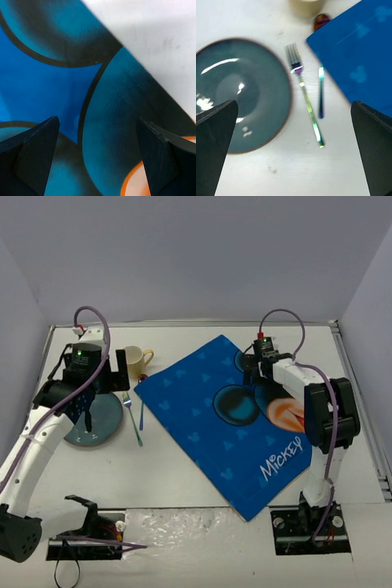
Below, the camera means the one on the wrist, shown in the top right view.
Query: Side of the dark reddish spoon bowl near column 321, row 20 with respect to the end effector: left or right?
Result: right
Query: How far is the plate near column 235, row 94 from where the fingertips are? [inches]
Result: 10.1
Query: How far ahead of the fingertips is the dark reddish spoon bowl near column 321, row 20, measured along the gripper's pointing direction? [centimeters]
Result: 24.8
